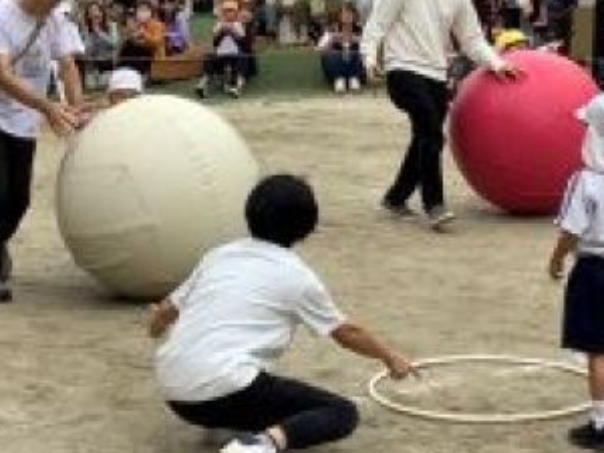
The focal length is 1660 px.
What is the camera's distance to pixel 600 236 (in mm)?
6319

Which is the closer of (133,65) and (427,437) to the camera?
(427,437)

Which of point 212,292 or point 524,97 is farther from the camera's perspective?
point 524,97

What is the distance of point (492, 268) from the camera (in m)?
9.84

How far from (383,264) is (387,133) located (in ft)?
22.3

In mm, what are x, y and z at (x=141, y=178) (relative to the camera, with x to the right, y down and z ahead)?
(-827, -250, 8582)

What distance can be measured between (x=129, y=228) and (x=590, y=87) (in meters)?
4.15

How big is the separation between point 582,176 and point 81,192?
321 cm

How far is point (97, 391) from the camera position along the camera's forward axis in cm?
719

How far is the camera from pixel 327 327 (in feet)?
19.6

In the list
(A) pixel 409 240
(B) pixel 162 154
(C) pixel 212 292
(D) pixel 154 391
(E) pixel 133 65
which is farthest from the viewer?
(E) pixel 133 65

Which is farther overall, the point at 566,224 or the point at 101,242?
the point at 101,242

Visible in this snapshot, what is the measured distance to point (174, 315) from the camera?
6.27 m

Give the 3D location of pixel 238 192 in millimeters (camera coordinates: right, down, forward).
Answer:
(-333, -180, 8718)

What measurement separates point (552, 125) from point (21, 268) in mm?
3630

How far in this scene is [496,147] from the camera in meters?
11.2

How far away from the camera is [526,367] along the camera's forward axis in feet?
24.8

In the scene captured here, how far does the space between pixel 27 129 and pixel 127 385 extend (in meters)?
2.27

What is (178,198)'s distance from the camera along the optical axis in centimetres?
857

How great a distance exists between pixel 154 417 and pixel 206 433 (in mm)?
323

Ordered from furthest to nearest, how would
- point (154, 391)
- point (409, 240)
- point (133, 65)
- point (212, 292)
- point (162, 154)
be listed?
1. point (133, 65)
2. point (409, 240)
3. point (162, 154)
4. point (154, 391)
5. point (212, 292)

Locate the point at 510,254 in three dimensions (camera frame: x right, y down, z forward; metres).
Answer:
(1.28, 0.17, 10.22)

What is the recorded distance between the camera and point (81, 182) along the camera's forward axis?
8.75m
